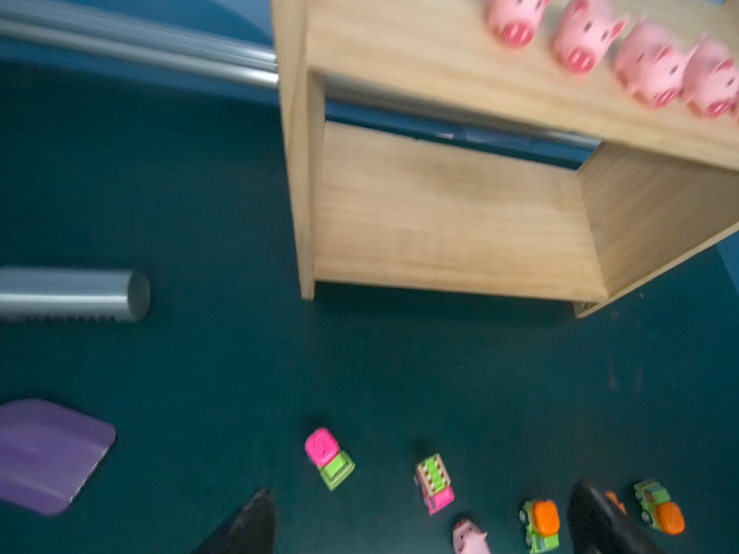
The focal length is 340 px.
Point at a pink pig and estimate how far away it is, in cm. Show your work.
Position in the image: (588, 29)
Edge pixels: (562, 16), (609, 48)
Size in pixels = sqrt((609 - 562)**2 + (48 - 16)**2) = 57 px
Physical size ~ 3.3 cm
Distance = focal length * physical size / size in pixels = 340 * 3.3 / 57 = 19.7 cm
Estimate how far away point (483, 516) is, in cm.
36.9
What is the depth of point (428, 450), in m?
0.377
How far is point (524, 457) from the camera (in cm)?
40.4
